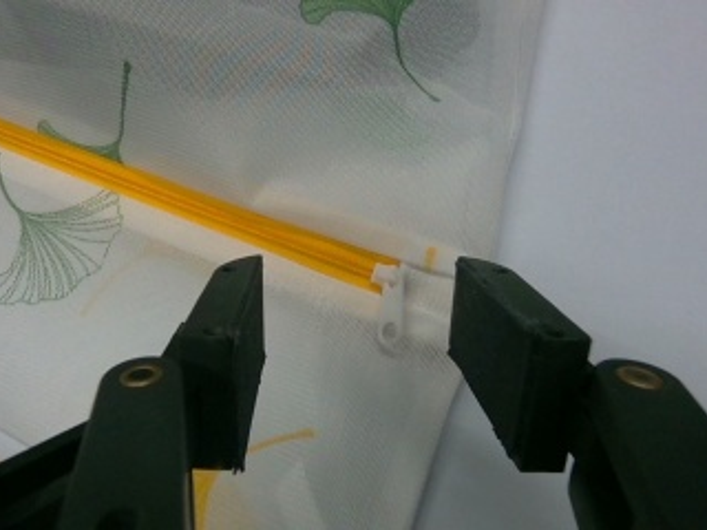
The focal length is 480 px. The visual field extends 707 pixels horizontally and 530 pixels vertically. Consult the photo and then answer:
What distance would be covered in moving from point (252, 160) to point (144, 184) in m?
0.044

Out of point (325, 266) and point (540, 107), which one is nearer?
point (325, 266)

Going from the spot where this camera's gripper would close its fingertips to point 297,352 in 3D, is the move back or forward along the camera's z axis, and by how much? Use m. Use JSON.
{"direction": "forward", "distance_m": 0.036}

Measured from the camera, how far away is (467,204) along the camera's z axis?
168mm

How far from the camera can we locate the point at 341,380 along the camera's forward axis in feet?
0.484

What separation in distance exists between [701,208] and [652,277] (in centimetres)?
3.4

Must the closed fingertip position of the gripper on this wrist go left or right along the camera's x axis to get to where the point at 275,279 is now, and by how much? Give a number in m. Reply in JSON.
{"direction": "left", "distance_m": 0.027}

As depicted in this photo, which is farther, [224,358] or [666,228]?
[666,228]

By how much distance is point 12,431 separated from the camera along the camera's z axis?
140 mm

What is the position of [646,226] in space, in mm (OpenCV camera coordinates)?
(98, -13, 169)

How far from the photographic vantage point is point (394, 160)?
0.562ft

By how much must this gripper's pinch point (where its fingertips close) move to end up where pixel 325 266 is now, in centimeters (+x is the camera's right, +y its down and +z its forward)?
(-1.0, -0.8, 4.9)

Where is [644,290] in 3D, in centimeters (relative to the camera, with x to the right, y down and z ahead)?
(9.2, 0.8, 15.8)

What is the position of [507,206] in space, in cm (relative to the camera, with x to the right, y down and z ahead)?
(5.3, -2.1, 17.3)

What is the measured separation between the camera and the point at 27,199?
17.8cm

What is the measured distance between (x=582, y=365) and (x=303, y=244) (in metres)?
0.107

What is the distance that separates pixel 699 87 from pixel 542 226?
0.303 ft

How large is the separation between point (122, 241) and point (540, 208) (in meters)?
0.149

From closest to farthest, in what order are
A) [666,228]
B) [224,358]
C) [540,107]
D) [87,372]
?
[224,358]
[87,372]
[666,228]
[540,107]

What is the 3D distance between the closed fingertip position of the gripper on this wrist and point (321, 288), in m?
0.047

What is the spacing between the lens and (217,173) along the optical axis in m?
0.173

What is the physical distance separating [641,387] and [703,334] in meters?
0.106

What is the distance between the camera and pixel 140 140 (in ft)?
0.585

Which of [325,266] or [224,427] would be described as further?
[325,266]

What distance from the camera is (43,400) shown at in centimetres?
14.4

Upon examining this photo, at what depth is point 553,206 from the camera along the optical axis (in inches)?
6.80

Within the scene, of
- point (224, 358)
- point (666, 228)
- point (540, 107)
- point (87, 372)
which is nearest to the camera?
point (224, 358)
